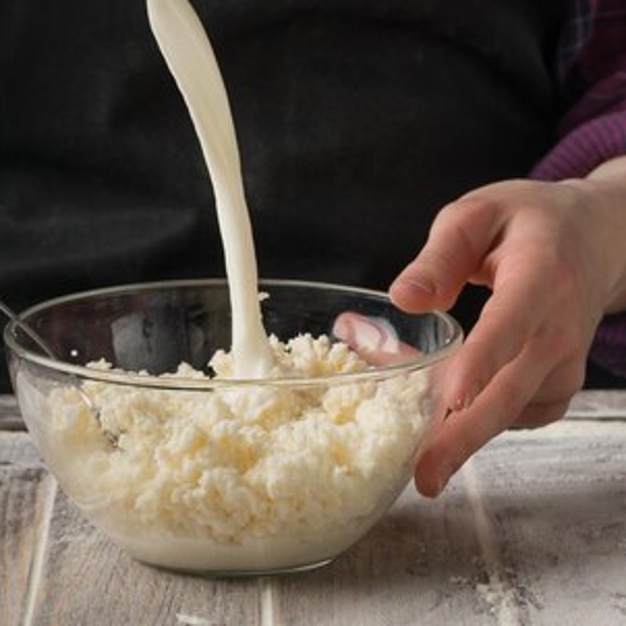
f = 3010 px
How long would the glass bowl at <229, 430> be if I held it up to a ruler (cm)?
14.6cm

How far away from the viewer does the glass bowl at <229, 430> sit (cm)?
104.3cm

